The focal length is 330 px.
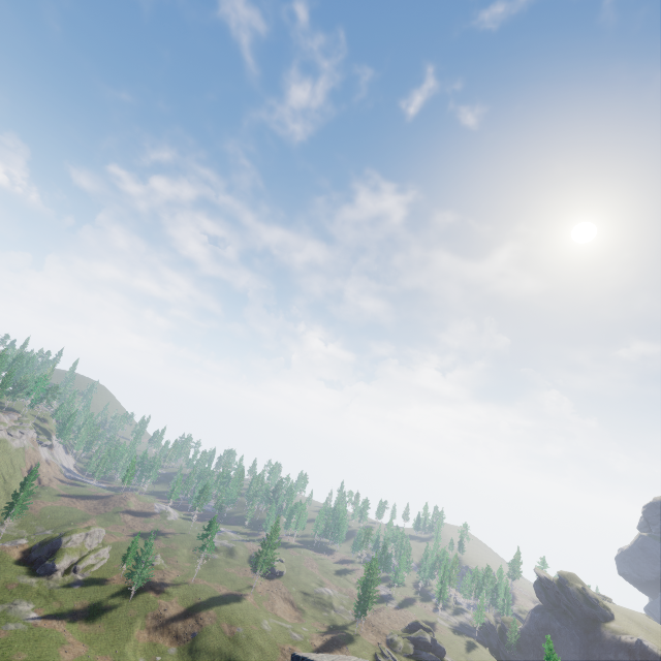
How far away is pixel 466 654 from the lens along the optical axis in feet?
238

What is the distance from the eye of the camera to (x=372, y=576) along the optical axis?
72562 millimetres

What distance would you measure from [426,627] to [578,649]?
31925 mm

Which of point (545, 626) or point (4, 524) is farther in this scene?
point (545, 626)

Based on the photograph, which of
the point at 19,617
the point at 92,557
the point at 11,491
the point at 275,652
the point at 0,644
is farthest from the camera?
the point at 11,491

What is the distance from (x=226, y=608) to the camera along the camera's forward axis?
62.1 m

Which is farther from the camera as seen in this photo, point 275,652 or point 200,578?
point 200,578

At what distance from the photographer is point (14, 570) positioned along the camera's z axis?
53.8 metres

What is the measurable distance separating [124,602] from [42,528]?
30.8m

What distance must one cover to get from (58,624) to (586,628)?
333 feet

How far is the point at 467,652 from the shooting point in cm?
7388

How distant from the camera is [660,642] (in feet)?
215

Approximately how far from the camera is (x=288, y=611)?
239 feet

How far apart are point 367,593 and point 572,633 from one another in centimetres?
4645

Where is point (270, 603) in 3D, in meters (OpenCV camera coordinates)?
(-13.03, 58.89, 71.25)

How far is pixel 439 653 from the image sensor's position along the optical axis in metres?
68.4

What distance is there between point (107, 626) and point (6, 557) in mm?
22537

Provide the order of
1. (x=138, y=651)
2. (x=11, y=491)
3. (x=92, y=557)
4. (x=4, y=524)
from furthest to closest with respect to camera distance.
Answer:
1. (x=11, y=491)
2. (x=4, y=524)
3. (x=92, y=557)
4. (x=138, y=651)

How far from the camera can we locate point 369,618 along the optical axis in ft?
251

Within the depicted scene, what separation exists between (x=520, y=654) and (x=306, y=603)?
5075cm

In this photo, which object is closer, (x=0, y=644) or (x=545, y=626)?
(x=0, y=644)

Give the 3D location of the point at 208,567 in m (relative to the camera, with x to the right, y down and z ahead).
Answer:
(-28.38, 54.95, 76.62)

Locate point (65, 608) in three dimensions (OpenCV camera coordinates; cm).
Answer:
(-4015, 4219, 5009)
